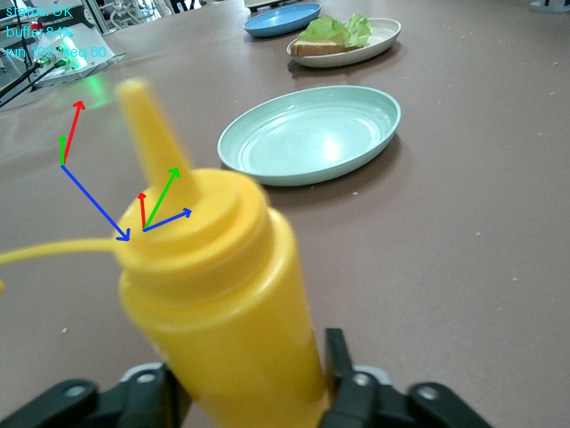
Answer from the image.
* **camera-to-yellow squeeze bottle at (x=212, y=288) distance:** 7.7 centimetres.
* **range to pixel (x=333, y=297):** 24.3 centimetres.
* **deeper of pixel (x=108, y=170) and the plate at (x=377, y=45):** The plate at (x=377, y=45).
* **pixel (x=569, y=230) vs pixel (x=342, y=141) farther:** Pixel (x=342, y=141).
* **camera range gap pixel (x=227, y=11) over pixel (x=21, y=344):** 100.4 centimetres.
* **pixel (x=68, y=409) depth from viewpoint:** 10.0 centimetres.
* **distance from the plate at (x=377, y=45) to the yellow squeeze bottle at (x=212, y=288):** 57.4 centimetres.
